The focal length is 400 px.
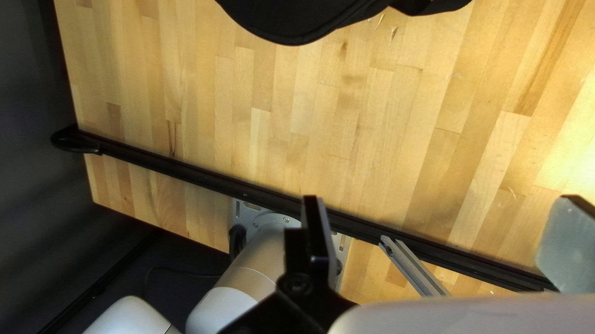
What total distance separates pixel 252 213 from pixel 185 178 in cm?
11.5

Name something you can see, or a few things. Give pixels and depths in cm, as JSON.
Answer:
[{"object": "black rail", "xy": [201, 176], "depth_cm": 59.1}, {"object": "backpack", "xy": [300, 2], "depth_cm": 34.5}]

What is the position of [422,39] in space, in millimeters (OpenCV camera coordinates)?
(126, -130, 420)

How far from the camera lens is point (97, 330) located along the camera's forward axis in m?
0.345

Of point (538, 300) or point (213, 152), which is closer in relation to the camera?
point (538, 300)

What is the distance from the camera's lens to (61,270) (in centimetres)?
87.0

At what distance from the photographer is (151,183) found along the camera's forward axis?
66.6 centimetres

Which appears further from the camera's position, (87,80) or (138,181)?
(138,181)

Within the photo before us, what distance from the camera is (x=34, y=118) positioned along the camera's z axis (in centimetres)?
73.7

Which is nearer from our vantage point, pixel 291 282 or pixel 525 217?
pixel 291 282

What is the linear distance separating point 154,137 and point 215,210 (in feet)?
0.493

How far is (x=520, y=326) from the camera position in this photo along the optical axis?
76 mm

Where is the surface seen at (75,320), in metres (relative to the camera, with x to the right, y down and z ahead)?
(-0.514, 0.356, 0.887)

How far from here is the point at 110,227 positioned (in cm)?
99.3

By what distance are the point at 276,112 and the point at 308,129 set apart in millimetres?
48

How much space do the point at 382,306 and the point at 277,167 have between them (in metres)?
0.479

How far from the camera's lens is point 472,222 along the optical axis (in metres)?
0.486

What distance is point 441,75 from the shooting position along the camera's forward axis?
42.8cm
